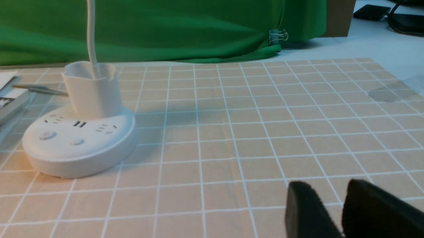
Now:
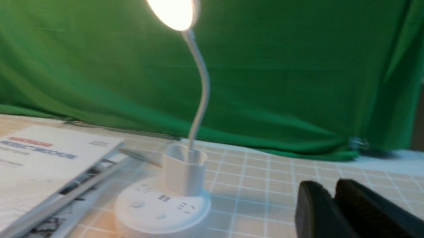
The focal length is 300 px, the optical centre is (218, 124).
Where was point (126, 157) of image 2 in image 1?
[25, 91]
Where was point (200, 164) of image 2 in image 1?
[110, 78]
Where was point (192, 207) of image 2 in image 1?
[114, 126]
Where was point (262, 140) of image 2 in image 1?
[184, 50]
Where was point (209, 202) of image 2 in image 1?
[133, 119]
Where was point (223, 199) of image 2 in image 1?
[151, 115]
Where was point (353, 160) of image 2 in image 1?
[277, 54]
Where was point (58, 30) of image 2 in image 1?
out of view
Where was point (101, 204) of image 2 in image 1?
[8, 147]
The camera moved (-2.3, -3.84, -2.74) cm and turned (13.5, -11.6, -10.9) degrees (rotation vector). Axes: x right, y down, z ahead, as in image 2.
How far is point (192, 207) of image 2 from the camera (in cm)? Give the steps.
In image 1: (114, 126)
Lens distortion: small
Without the rotation = (114, 126) rotated by (-13.5, 11.6, 10.9) degrees = (172, 182)
Parallax in y = 182 − 207 = -25 px
Pixels from centre = 182 − 124 = 58 px
Depth = (focal length × move down − pixels from centre × move ahead) ÷ parallax = (300 × (-3.84) − 58 × (-2.74)) ÷ (-25) = (-1152 − (-158.92)) ÷ (-25) = -993.08 ÷ (-25) = 39.7 cm
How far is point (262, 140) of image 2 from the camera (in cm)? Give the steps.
In image 1: (184, 50)
Lens distortion: small
Without the rotation = (184, 50) rotated by (-13.5, 11.6, 10.9) degrees = (253, 123)
Parallax in y = 123 − 140 = -17 px
Pixels from centre = 123 − 124 = -1 px
Depth = (focal length × move down − pixels from centre × move ahead) ÷ parallax = (300 × (-3.84) − (-1) × (-2.74)) ÷ (-17) = (-1152 − 2.74) ÷ (-17) = -1154.74 ÷ (-17) = 67.9 cm
